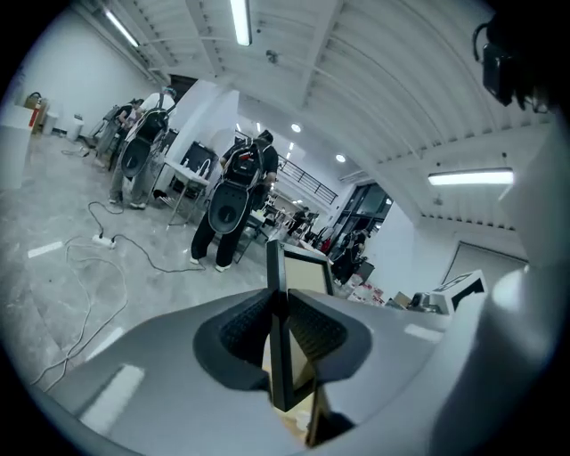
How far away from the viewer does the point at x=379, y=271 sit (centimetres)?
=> About 320.0 cm.
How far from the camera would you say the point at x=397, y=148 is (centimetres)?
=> About 159.7 cm.
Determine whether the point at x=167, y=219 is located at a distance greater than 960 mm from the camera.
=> Yes.
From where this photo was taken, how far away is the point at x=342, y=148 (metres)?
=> About 2.205 m.
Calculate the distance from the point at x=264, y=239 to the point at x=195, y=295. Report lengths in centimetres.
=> About 193.7 cm.
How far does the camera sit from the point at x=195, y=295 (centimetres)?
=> About 101.9 cm.
